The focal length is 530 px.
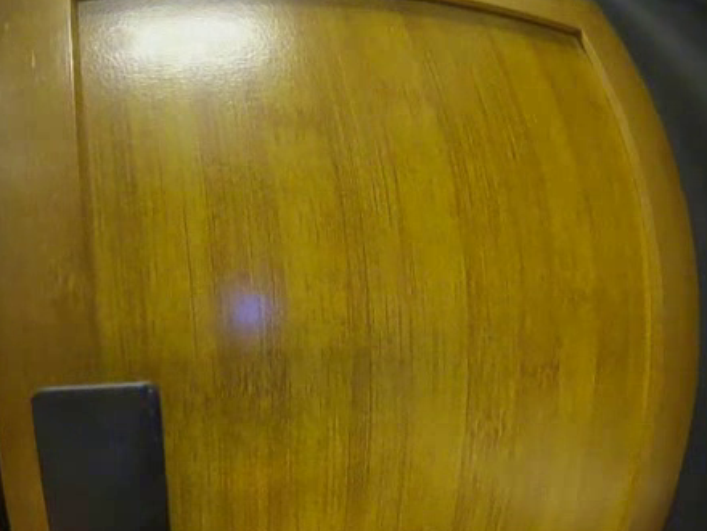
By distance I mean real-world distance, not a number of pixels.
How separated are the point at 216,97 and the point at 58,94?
49 millimetres

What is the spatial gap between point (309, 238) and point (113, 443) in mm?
85

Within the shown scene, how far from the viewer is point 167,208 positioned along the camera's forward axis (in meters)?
0.14

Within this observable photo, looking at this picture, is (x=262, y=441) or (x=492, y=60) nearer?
(x=262, y=441)

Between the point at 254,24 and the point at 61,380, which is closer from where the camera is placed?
the point at 61,380

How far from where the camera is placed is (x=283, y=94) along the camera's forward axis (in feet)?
0.51

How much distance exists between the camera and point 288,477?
0.473 ft

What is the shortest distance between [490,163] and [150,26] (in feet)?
0.40

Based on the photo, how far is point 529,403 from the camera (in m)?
0.17

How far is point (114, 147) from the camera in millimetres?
138

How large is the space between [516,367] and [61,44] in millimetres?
191

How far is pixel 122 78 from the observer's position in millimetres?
141

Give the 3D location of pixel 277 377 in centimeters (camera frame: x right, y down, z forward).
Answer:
(-2.2, 3.7, 14.5)

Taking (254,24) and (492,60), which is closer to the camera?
(254,24)

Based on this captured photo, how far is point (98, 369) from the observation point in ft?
0.42

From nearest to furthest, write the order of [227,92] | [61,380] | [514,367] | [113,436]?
[113,436], [61,380], [227,92], [514,367]

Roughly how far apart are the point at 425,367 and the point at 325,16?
135mm

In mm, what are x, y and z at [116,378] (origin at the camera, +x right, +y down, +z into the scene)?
(-66, 37, 131)

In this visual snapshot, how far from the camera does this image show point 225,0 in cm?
15.5

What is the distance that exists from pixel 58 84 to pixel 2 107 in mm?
20

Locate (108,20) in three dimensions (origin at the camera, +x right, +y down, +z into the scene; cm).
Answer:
(-6.9, -9.7, 14.2)

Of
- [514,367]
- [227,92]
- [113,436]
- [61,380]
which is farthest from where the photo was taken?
[514,367]

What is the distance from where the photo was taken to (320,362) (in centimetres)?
15.0
